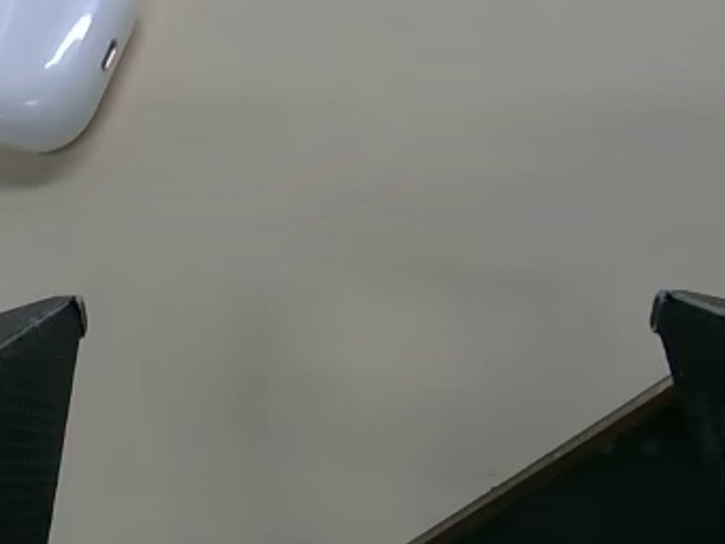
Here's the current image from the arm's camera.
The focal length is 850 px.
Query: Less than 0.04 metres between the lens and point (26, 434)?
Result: no
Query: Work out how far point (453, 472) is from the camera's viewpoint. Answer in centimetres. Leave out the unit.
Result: 14
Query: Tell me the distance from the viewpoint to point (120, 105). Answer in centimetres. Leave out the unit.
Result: 19
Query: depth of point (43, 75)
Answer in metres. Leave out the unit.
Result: 0.17
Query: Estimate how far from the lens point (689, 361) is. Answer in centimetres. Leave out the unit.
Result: 10
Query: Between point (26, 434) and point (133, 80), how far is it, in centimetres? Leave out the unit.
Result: 13
